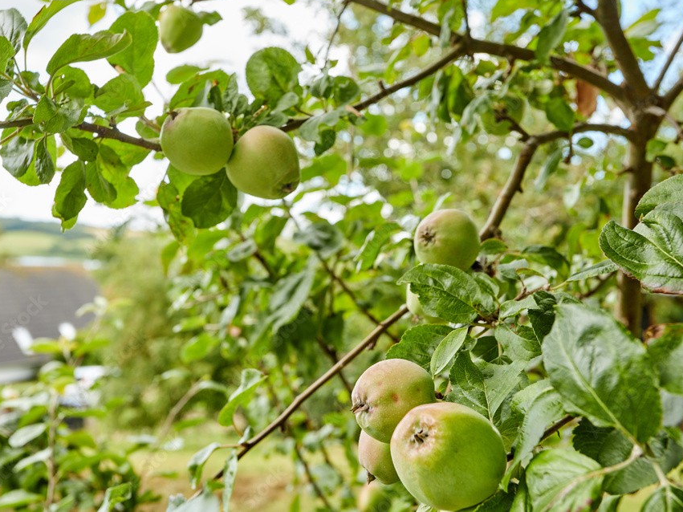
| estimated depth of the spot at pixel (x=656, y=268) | 339 mm |
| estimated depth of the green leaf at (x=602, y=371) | 290 mm |
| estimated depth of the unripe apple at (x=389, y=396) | 398 mm |
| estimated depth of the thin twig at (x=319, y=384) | 526 mm |
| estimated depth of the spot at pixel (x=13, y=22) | 489 mm |
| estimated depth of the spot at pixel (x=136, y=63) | 549 mm |
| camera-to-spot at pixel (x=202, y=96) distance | 570 mm |
